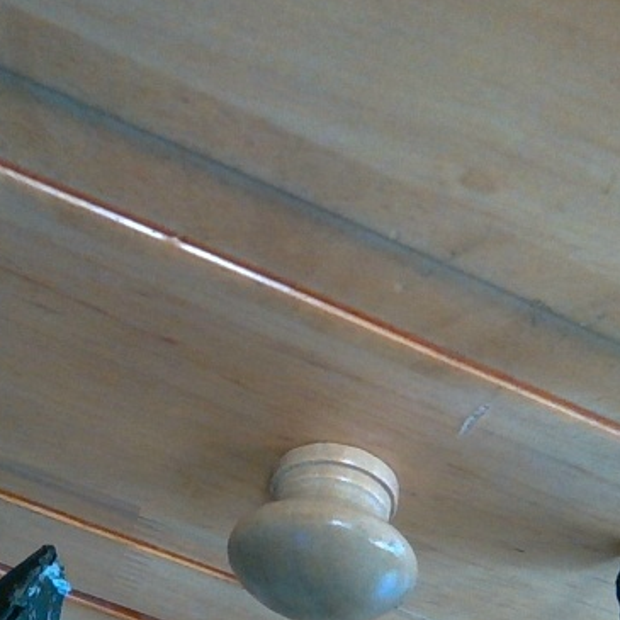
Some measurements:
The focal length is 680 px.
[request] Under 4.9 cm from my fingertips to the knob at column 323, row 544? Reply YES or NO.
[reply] YES
